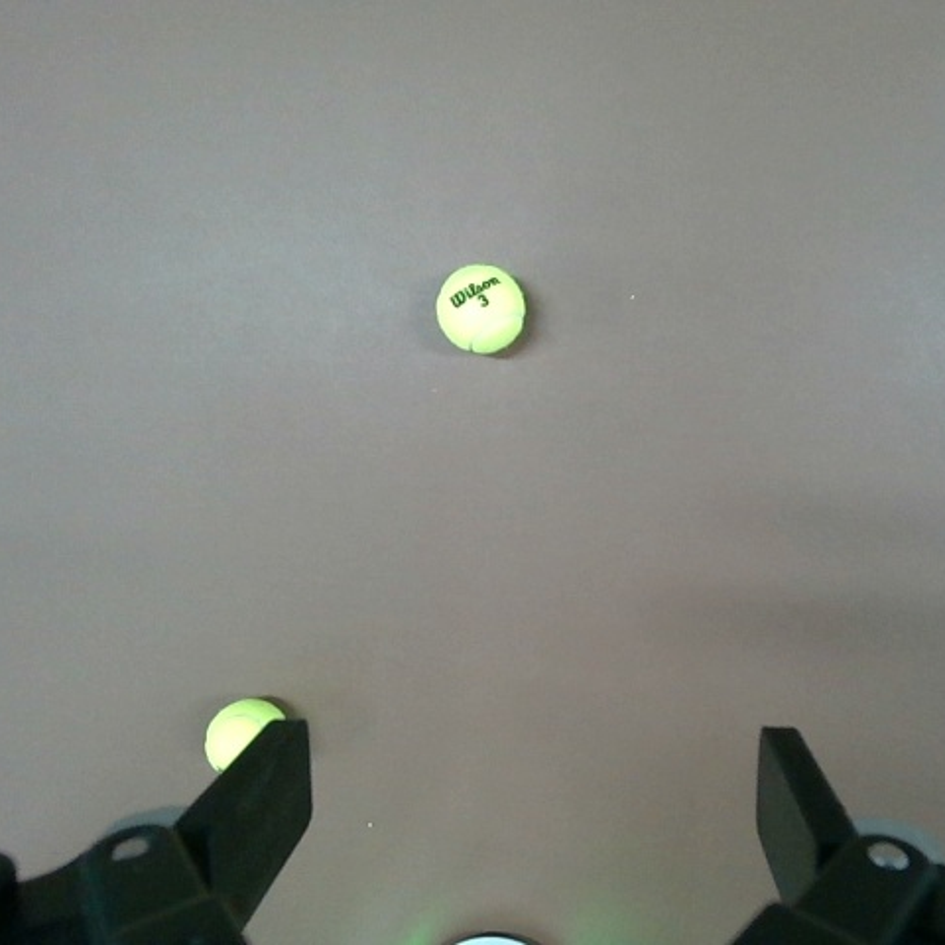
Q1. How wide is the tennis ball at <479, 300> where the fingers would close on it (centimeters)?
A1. approx. 6.8cm

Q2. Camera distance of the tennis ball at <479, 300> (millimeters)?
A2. approx. 581mm

